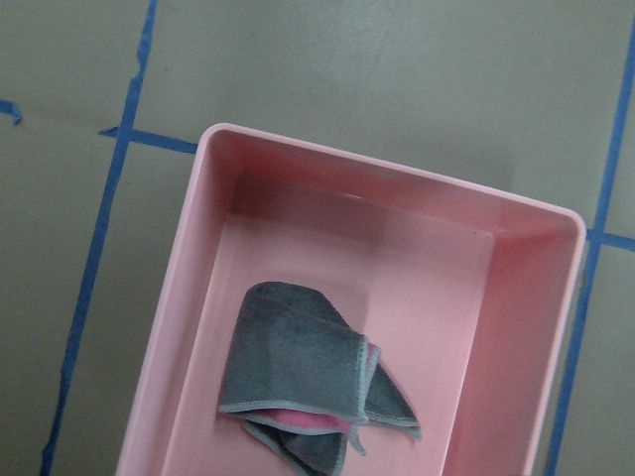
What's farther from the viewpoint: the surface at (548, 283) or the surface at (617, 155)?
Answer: surface at (617, 155)
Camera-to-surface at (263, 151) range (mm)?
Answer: 304
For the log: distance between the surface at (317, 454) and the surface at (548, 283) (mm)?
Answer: 205
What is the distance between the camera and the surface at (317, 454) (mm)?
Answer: 339
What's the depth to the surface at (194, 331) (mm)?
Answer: 363
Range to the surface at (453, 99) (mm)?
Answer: 389
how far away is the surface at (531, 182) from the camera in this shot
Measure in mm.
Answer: 392
